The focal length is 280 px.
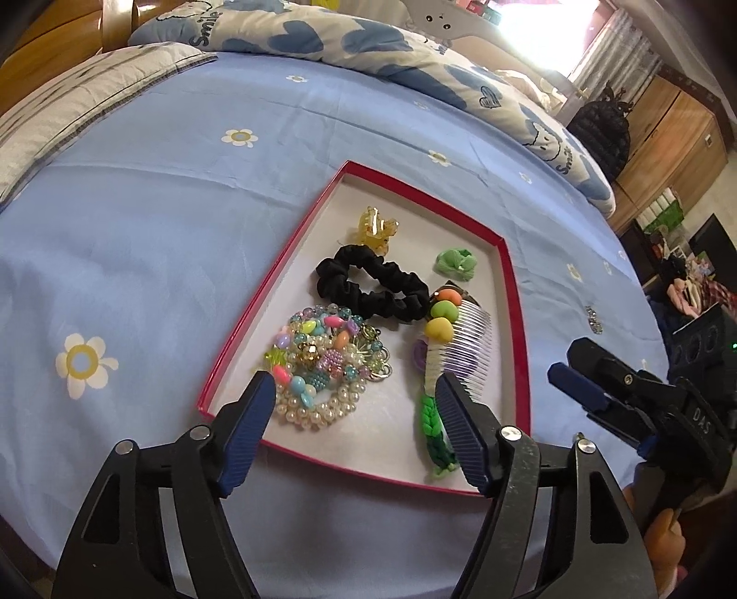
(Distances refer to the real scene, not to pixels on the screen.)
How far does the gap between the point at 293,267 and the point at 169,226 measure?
114 millimetres

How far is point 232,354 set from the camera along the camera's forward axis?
0.147 m

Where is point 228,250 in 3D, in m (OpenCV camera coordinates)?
(-0.098, -0.041, 0.202)

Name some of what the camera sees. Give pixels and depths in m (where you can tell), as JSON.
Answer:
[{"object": "shallow red-rimmed box", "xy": [276, 295], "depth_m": 0.195}, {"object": "black scrunchie", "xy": [373, 286]}, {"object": "heart-print quilt", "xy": [322, 41]}]

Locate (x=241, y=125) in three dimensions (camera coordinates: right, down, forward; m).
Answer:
(-0.153, -0.239, 0.305)

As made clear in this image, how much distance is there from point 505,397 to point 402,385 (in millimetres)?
98

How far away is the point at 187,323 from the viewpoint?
0.160 m

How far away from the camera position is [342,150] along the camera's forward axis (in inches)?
13.26

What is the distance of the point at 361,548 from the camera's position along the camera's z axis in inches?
4.62

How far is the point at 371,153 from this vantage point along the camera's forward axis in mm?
356

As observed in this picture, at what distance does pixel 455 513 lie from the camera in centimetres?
14.4

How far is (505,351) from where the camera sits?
0.234m

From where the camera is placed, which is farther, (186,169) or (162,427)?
(186,169)

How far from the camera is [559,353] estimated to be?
0.911 ft

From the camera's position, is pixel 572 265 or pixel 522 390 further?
pixel 572 265

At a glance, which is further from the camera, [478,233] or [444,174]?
[444,174]

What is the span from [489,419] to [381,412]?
0.334 feet
